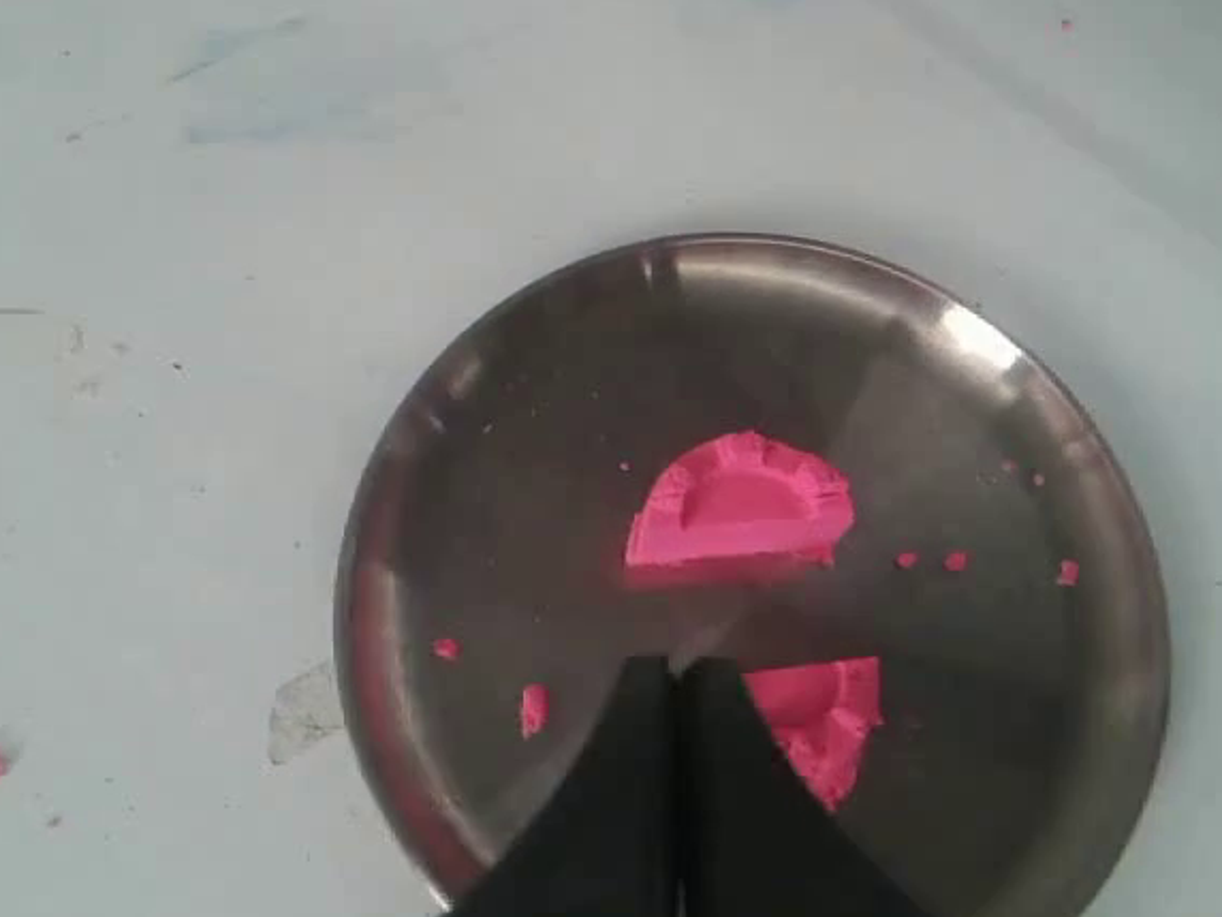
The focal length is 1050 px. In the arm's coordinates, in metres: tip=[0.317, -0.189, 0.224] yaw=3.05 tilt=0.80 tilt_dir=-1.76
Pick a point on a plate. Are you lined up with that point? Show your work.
Plate: pixel (1011, 633)
Spot straight below the gripper: (599, 864)
Gap right in the image: about 0.132 m
Gap up in the image: about 0.071 m
Image right, in the arm's axes = (cos(yaw), sin(yaw)) = (cos(3.05), sin(3.05)) = (-0.996, 0.091)
Image up, in the arm's axes = (-sin(yaw), cos(yaw)) = (-0.091, -0.996)
Move = gap right * image right + gap up * image up = 0.132 * (-0.996, 0.091) + 0.071 * (-0.091, -0.996) = (-0.138, -0.059) m
Target = tip + move = (0.317, -0.189) + (-0.138, -0.059) = (0.179, -0.248) m
Length of the move = sqrt((-0.138)^2 + (-0.059)^2) = 0.150 m
Lined up (within 0.02 m)? 0.150 >= 0.02, so no
